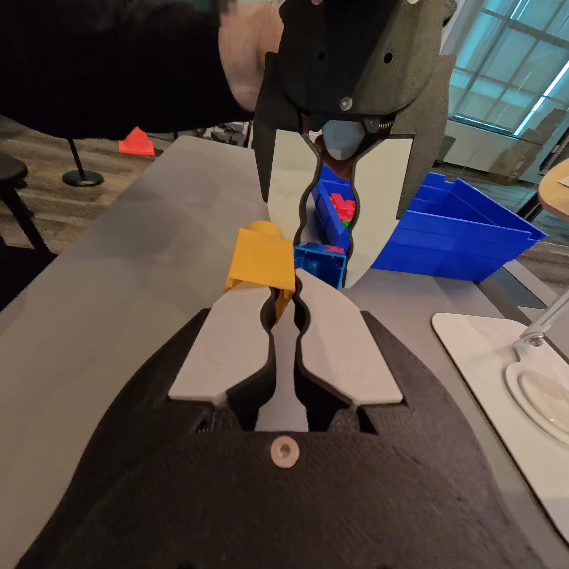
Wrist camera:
[request] Estimate the camera's range to the point at column 46, row 239. Roughly is fine.
[reply] 1.29 meters.
[request] camera to the point at column 426, row 305 longer than camera to the point at column 29, row 83?
[reply] Yes.
[request] From the viewpoint of this shot, is the point at column 535, row 42 under 7 meters away?
[reply] Yes.
[request] How big is the depth gap between the point at column 121, row 165 and the point at column 243, row 205? Roughly is fine.
[reply] 1.69 meters.
[request] Would you say the point at column 397, row 94 sits under 0.2 meters away from the camera?
[reply] Yes.
[request] I'd like to know the distance between the point at column 121, row 165 and the point at column 535, row 42. Roughly is fine.
[reply] 6.30 meters.
